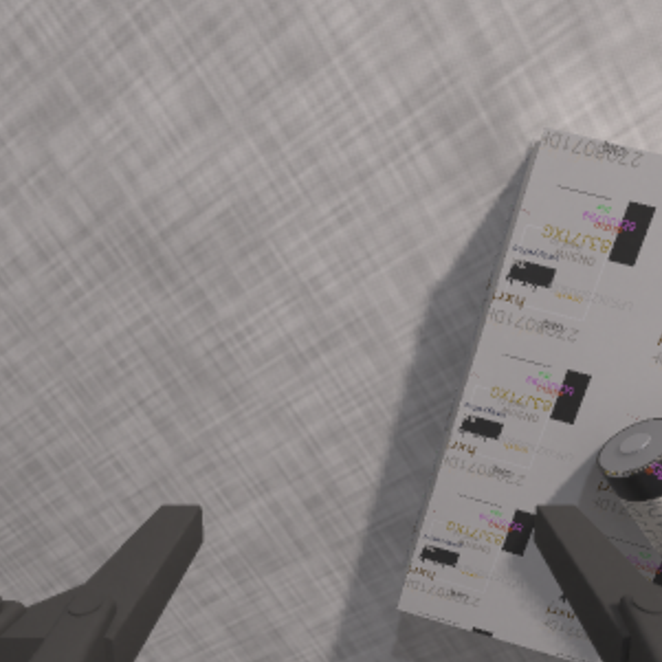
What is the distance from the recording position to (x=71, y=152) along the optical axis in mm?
277

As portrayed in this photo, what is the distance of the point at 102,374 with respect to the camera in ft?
0.98

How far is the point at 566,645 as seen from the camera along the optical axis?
9.38 inches

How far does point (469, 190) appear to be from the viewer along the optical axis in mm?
240

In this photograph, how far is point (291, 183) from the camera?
25.7cm

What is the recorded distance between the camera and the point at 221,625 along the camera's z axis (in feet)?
1.05

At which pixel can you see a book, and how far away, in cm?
[658,335], 20.3 cm

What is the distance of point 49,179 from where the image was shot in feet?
0.93

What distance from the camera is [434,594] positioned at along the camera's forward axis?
24.7cm

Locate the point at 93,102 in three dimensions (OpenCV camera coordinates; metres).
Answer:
(-0.105, -0.101, 0.269)

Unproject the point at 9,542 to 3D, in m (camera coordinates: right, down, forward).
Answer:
(-0.189, 0.128, 0.339)
